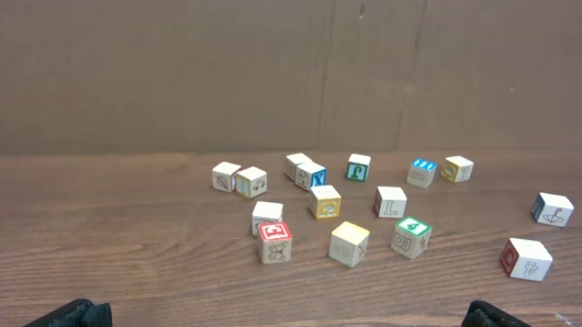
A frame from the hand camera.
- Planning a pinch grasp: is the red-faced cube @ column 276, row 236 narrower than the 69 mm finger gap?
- yes
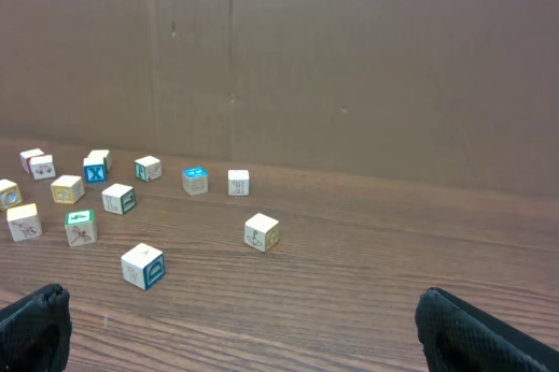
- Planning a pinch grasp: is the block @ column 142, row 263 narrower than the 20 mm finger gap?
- no
